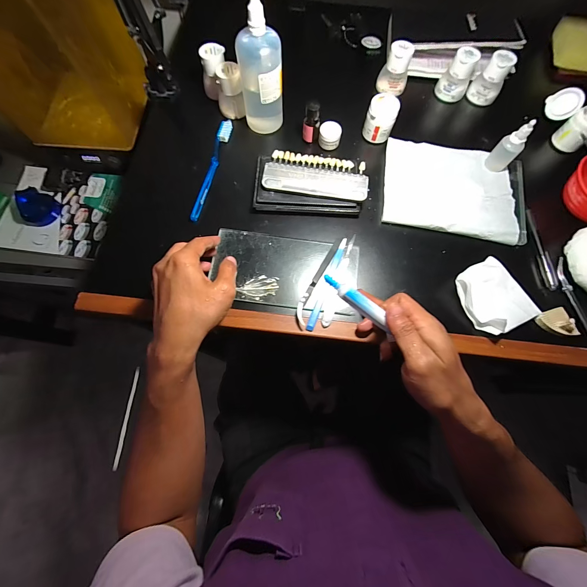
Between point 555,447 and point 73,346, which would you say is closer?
point 555,447

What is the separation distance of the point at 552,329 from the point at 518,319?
45 mm

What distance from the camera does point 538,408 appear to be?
38.19 inches

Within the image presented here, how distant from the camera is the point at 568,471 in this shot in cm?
93.4

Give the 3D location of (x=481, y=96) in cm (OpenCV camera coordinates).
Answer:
(32.3, -33.7, 46.9)

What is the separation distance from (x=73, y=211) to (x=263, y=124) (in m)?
0.482

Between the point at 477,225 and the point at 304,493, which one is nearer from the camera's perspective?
the point at 304,493

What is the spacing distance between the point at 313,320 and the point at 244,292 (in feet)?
0.321

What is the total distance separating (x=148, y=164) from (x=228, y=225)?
0.762 ft

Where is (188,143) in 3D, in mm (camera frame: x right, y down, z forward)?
(-202, -289, 526)

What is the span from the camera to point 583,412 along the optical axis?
840 millimetres

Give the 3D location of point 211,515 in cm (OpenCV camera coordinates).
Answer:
(-17.8, 48.3, 59.6)

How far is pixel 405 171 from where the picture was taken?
1.381 feet

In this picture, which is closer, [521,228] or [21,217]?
[521,228]

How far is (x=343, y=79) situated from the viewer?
1.550 ft

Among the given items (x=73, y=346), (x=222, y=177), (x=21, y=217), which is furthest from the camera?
(x=73, y=346)

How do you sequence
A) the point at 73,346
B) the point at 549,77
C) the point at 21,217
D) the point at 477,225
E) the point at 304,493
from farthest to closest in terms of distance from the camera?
1. the point at 73,346
2. the point at 21,217
3. the point at 549,77
4. the point at 477,225
5. the point at 304,493

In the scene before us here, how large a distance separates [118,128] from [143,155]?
15.7 centimetres

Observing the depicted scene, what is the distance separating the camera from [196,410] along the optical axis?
0.312 meters

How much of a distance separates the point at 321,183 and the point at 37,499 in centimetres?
147.3

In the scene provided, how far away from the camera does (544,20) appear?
518 millimetres

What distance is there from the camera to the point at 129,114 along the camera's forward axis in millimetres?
572

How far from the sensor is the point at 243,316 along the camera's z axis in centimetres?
35.5
